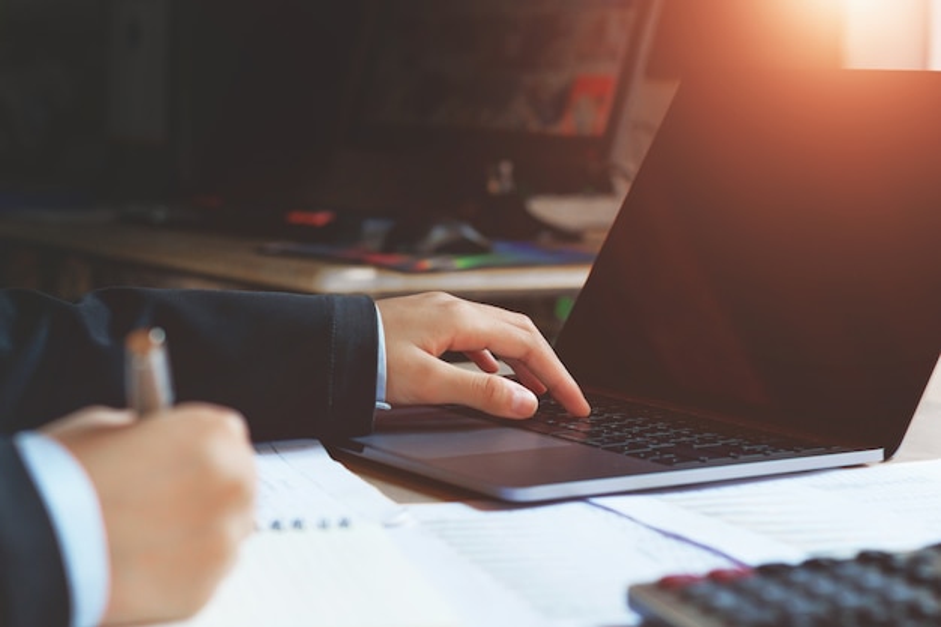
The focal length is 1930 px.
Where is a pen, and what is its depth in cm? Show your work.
Position in the image: (148, 372)
Opposite edges: (145, 330), (149, 412)
Span in the image = √((149 − 145)² + (412 − 330)²) = 82 px
True span ≈ 4.0 cm
Distance from the camera = focal length × true span ÷ span in the image = 1930 × 4.0 ÷ 82 = 94.1 cm
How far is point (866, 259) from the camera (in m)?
1.377
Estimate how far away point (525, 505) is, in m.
1.192
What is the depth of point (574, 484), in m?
1.201
